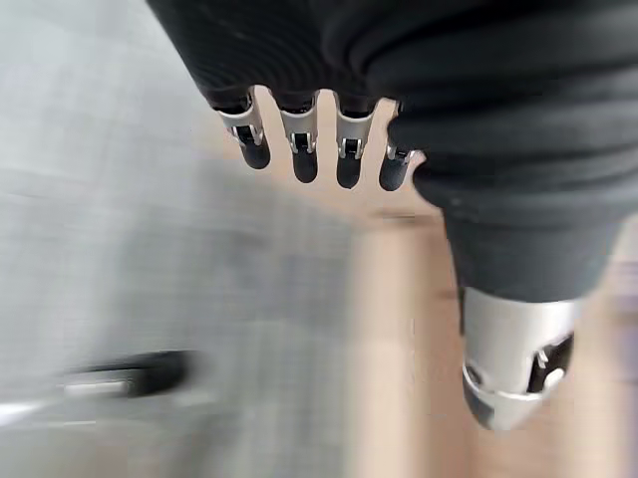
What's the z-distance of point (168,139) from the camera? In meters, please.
0.632 m.

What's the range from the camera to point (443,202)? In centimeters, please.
Maybe 6.3 cm.

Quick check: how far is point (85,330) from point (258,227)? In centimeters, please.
Estimated: 34.2 cm.

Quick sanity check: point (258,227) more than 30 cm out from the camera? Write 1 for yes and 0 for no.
1

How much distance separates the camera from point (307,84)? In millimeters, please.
81 mm or so.

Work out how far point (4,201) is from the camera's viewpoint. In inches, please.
20.2 in or so.

